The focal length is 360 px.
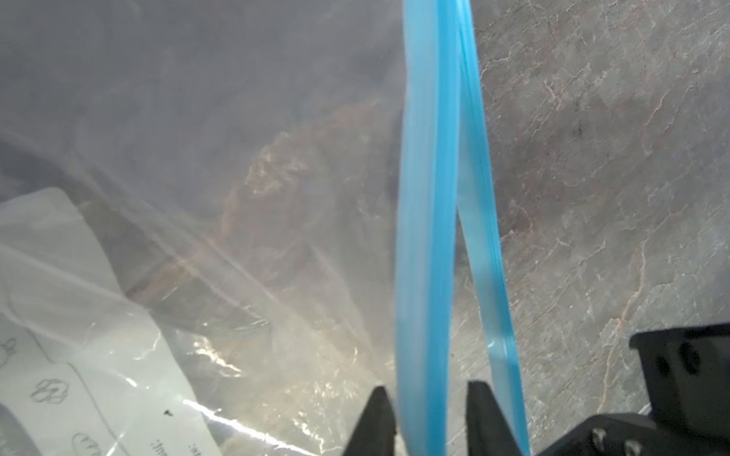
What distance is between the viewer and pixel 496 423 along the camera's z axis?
0.076 meters

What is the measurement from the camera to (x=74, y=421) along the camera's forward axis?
0.593 feet

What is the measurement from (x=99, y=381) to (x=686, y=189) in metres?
0.446

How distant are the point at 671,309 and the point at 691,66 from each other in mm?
218

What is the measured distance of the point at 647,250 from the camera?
0.284 metres

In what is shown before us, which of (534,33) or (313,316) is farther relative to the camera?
(534,33)

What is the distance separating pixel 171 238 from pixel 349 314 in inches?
3.72

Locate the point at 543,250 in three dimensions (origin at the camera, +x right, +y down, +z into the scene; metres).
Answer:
(0.133, 0.016, 0.249)

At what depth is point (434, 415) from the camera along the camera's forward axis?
85 millimetres

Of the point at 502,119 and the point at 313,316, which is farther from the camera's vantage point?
the point at 502,119

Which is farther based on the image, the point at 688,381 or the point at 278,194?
the point at 278,194

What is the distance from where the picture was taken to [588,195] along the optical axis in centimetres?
25.9

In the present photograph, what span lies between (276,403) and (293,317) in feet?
0.138

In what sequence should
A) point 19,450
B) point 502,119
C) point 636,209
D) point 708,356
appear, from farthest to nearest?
point 636,209, point 502,119, point 19,450, point 708,356

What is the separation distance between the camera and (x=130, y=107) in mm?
175

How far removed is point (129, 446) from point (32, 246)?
0.297 ft

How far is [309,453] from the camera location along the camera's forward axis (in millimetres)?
211

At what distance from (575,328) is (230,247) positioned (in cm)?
25.0

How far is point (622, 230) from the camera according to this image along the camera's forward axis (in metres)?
0.273

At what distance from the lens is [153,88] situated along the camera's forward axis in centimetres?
17.6

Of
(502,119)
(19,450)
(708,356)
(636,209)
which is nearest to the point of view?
(708,356)

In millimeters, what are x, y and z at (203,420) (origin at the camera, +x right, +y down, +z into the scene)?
(-75, 86, 195)

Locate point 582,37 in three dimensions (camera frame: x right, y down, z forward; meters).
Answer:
(0.168, -0.138, 0.246)
